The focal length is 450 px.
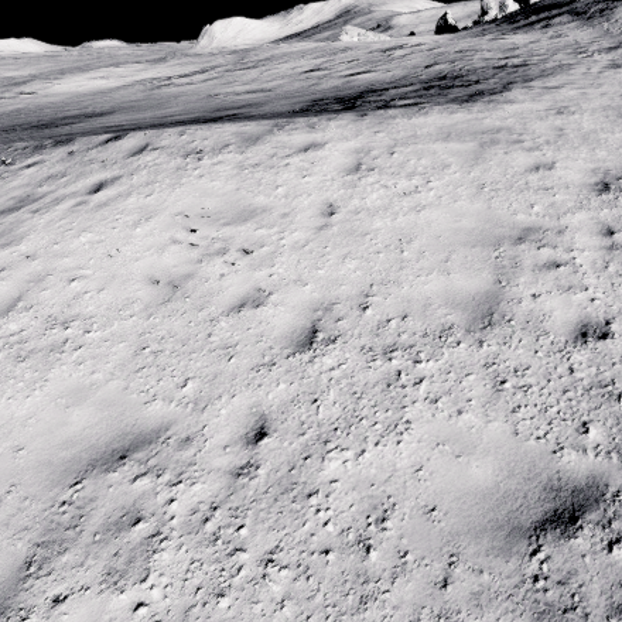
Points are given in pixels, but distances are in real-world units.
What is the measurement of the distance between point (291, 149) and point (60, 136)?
606 centimetres

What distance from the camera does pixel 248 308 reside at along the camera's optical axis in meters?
5.90

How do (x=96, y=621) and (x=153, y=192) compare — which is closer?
(x=96, y=621)

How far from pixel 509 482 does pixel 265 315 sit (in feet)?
11.0

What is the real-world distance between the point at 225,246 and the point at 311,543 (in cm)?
460

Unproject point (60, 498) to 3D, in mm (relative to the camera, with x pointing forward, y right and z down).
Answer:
(4124, -2364, 1777)

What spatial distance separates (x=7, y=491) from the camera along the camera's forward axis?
4.23 meters

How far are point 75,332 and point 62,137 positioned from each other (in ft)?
23.0

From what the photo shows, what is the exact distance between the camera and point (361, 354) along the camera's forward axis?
202 inches

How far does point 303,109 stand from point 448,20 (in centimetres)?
6189

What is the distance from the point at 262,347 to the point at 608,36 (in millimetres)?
26587

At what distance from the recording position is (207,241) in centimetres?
706

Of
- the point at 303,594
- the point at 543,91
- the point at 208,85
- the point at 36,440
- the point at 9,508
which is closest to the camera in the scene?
the point at 303,594

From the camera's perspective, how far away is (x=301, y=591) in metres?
3.32

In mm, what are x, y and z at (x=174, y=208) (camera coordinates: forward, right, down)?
(7680, -2222, -1621)

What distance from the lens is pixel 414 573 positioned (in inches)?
131

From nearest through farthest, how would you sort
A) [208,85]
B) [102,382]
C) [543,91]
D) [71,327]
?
[102,382]
[71,327]
[543,91]
[208,85]

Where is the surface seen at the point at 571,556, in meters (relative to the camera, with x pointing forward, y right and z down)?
(3.27, 2.03, 1.91)

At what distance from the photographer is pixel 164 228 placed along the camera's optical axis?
288 inches

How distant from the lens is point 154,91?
2113 centimetres

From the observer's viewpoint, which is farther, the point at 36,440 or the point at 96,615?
the point at 36,440

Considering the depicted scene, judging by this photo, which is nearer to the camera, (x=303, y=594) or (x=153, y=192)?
(x=303, y=594)

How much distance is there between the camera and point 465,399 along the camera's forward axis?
4518mm
